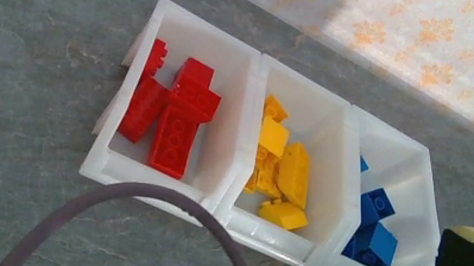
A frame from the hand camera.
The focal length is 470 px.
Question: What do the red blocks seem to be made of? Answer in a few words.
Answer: Hard, shiny plastic

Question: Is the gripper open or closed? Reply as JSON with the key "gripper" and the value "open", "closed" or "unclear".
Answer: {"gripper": "unclear"}

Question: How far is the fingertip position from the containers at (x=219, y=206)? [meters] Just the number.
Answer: 0.320

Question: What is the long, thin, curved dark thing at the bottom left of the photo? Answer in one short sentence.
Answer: It looks like a cable or cord.

